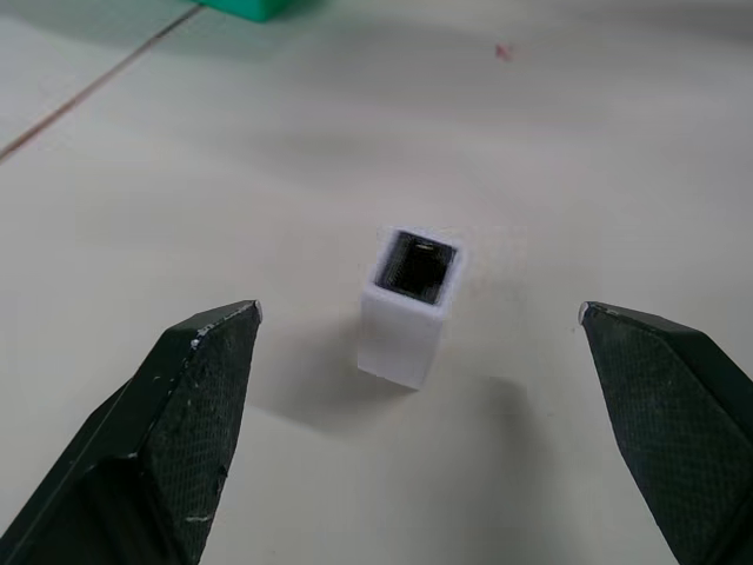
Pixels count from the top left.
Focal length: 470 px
Query: What's the camera depth reading for the white coupler?
A) 3.4 in
B) 5.5 in
Result: A) 3.4 in
Query: Not the length, the width: how wide is the white coupler in inches?
Result: 0.6 in.
